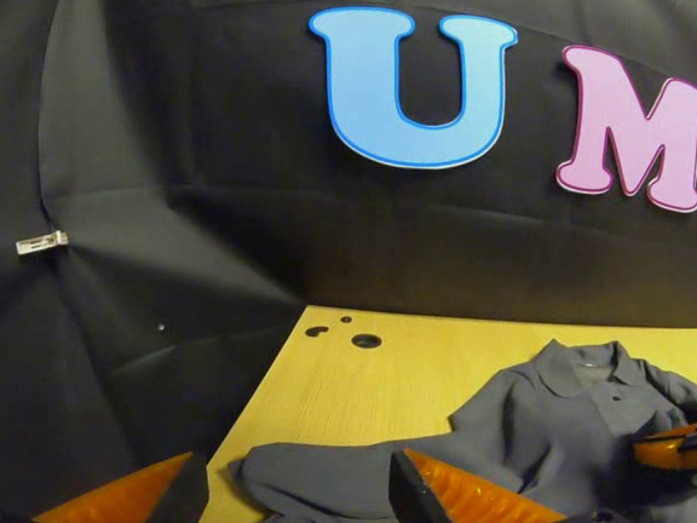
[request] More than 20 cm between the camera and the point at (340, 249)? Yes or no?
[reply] Yes
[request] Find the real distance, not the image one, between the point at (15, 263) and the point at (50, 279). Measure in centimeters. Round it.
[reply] About 3 cm
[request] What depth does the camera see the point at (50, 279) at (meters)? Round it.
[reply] About 0.20 m
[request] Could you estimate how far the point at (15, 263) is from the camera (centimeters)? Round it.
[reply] About 17 cm
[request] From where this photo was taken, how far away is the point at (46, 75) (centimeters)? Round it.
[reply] About 16 cm
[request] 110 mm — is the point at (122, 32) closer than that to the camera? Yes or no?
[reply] No
